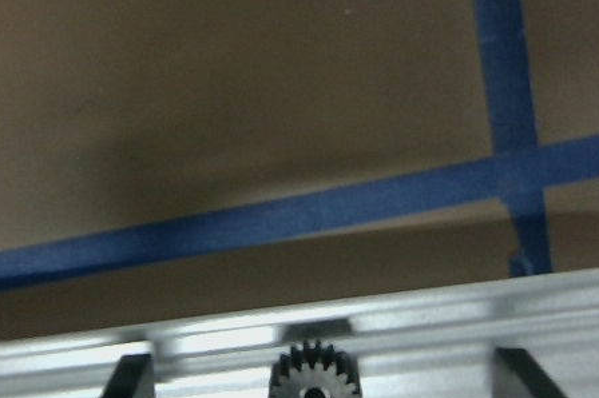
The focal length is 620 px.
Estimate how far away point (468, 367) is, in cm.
15.2
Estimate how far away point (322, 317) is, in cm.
14.9
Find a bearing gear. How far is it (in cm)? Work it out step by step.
Position in the image: (314, 387)
Endpoints: (269, 394), (360, 394)
Apparent span = 360 - 269 = 91 px
True span ~ 2.1 cm
Depth = focal length * true span / apparent span = 620 * 2.1 / 91 = 14.3 cm
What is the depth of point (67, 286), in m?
0.15
